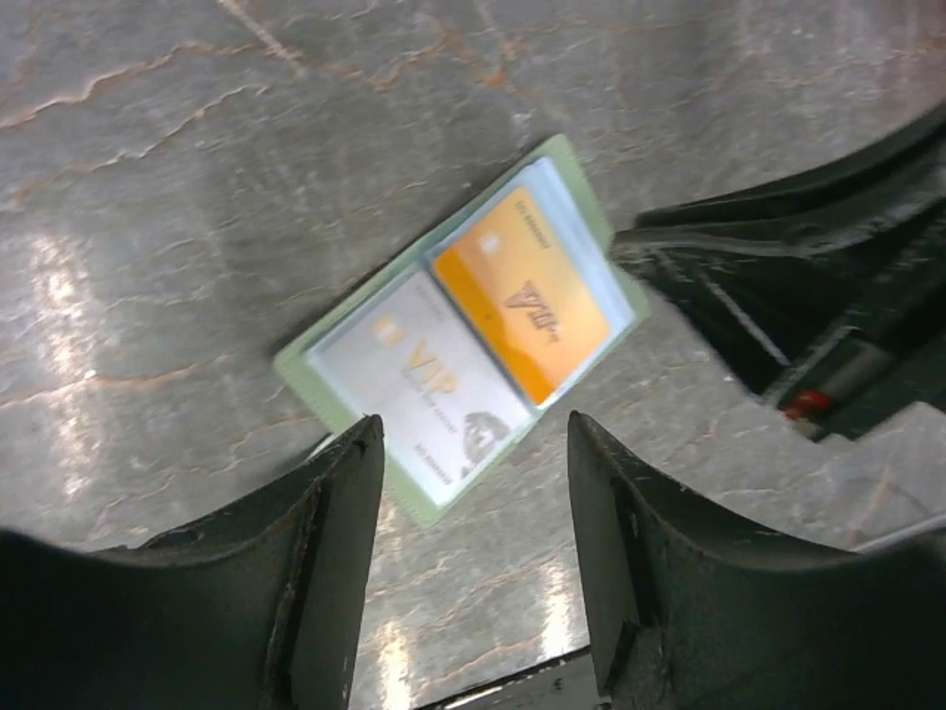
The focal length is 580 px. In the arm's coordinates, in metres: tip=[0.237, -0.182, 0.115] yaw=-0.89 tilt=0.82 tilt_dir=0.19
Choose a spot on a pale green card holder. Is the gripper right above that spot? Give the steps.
Pale green card holder: at (293, 369)
Where the gripper would land: (369, 370)
Offset right in the picture ~ -0.029 m
Offset up in the picture ~ 0.001 m
Picture right, in the arm's axes = (cos(yaw), sin(yaw)) = (cos(-0.89), sin(-0.89)) = (0.629, -0.777)
Picture up, in the arm's axes = (-sin(yaw), cos(yaw)) = (0.777, 0.629)
Move = offset right * picture right + offset up * picture up = -0.029 * (0.629, -0.777) + 0.001 * (0.777, 0.629) = (-0.017, 0.023) m
Target = tip + move = (0.237, -0.182) + (-0.017, 0.023) = (0.220, -0.159) m
Length of the move = sqrt((-0.017)**2 + 0.023**2) = 0.029 m
Lined up (within 0.02 m)? 0.029 >= 0.02, so no
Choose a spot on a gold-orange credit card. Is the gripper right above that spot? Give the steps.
Gold-orange credit card: at (507, 272)
Where the gripper would land: (369, 370)
Offset right in the picture ~ 0.061 m
Offset up in the picture ~ 0.038 m
Picture right, in the arm's axes = (cos(yaw), sin(yaw)) = (cos(-0.89), sin(-0.89)) = (0.629, -0.777)
Picture up, in the arm's axes = (-sin(yaw), cos(yaw)) = (0.777, 0.629)
Move = offset right * picture right + offset up * picture up = 0.061 * (0.629, -0.777) + 0.038 * (0.777, 0.629) = (0.068, -0.023) m
Target = tip + move = (0.237, -0.182) + (0.068, -0.023) = (0.305, -0.205) m
Length of the move = sqrt(0.068**2 + (-0.023)**2) = 0.072 m
Lined up (within 0.02 m)? 0.072 >= 0.02, so no
